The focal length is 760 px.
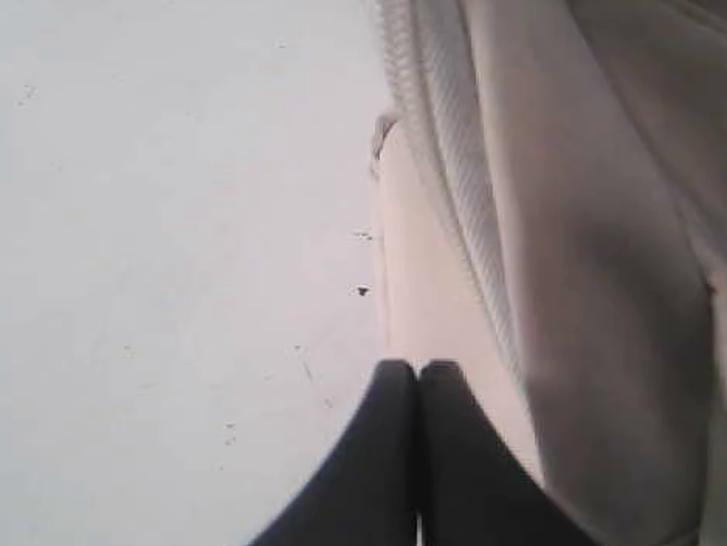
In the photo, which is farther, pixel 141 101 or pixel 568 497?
pixel 141 101

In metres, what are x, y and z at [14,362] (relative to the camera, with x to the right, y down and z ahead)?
(-0.134, 0.034, 0.309)

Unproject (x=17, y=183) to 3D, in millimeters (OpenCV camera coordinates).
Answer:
(-172, -45, 392)

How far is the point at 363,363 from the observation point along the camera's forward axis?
10.75 inches

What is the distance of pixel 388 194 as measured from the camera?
0.32m

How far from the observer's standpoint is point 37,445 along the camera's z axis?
0.916 feet

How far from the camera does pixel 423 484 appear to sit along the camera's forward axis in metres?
0.10

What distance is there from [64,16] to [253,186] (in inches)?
10.21

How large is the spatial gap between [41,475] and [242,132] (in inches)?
7.26

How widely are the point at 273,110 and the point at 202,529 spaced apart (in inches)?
8.59

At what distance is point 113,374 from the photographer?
0.965 feet

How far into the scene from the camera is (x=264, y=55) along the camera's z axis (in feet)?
1.42

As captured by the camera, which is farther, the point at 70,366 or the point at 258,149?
the point at 258,149

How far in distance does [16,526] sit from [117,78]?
0.27 m

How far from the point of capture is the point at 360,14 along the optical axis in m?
0.44

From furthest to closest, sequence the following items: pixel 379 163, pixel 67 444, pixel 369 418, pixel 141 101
pixel 141 101
pixel 379 163
pixel 67 444
pixel 369 418

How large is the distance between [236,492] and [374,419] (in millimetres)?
166

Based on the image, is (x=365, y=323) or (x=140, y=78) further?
(x=140, y=78)

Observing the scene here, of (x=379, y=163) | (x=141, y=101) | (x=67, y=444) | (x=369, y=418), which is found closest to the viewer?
(x=369, y=418)

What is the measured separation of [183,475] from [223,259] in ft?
0.32

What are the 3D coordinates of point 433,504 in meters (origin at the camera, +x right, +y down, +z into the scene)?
(0.008, 0.025, 0.085)

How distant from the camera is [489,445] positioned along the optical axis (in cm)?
9.0

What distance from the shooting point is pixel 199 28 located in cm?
46.8
